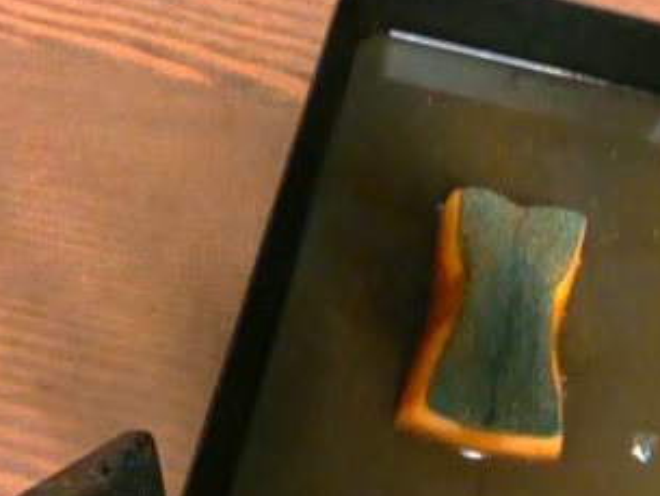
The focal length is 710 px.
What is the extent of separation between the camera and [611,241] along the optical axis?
0.281 metres

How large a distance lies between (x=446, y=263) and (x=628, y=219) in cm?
9.3

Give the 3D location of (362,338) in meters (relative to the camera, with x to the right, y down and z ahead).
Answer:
(0.013, 0.033, 0.260)

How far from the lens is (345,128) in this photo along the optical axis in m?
0.300

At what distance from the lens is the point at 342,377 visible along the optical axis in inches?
10.00

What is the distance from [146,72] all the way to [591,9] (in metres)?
0.191

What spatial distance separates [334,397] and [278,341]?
0.094 ft

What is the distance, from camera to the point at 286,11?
0.327 m

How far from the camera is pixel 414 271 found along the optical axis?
272 mm

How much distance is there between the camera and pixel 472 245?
0.246 m

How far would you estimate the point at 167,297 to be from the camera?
266 millimetres

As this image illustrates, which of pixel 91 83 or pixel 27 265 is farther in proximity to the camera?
pixel 91 83

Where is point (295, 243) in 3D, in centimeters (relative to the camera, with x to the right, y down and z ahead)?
(-1.2, -0.2, 27.4)

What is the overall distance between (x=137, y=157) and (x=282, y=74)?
7.1 cm

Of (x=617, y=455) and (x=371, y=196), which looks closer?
(x=617, y=455)

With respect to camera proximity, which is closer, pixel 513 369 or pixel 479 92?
pixel 513 369

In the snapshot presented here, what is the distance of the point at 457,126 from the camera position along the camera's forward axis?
302mm

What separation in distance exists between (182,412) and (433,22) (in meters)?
0.195

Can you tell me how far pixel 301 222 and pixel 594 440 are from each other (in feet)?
0.449

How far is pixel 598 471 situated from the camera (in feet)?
0.793

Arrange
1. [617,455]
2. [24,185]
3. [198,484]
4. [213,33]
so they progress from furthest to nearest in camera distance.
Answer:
1. [213,33]
2. [24,185]
3. [617,455]
4. [198,484]

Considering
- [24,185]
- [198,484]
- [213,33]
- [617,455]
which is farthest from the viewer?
[213,33]

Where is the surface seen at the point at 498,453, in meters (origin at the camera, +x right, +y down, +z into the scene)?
(0.059, 0.072, 0.243)
